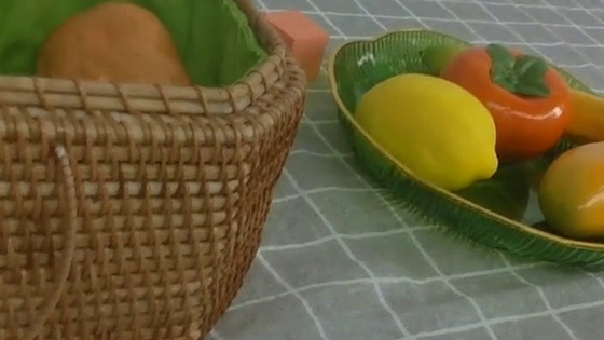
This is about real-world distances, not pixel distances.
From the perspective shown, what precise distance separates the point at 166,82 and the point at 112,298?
3.57 inches

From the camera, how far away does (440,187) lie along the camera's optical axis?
521mm

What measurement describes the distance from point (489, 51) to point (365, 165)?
0.409 ft

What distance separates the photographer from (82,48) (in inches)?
15.85

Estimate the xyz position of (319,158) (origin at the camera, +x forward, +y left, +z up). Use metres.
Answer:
(0.585, -0.011, 0.007)

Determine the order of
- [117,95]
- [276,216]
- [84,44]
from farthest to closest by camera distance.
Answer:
[276,216] > [84,44] > [117,95]

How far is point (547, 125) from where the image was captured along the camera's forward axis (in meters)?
0.604

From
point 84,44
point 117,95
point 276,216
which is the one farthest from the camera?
point 276,216

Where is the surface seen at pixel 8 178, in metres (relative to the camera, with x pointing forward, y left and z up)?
(0.320, 0.094, -0.003)

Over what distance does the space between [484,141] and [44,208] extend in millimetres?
293

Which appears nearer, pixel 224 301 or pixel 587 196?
pixel 224 301

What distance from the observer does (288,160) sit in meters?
0.569

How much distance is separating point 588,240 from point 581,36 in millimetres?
421

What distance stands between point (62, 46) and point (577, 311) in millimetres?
306

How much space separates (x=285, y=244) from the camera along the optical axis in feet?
1.655

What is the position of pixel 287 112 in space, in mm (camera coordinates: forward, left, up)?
(379, 6, 22)

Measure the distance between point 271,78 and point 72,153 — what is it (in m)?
0.091

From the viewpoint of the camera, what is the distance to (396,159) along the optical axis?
542 millimetres

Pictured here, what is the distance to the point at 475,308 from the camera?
506 mm

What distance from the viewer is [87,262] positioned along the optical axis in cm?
35.2

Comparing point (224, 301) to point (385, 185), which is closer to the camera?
point (224, 301)

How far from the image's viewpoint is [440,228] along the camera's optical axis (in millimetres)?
554

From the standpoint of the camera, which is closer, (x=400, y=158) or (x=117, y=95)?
(x=117, y=95)
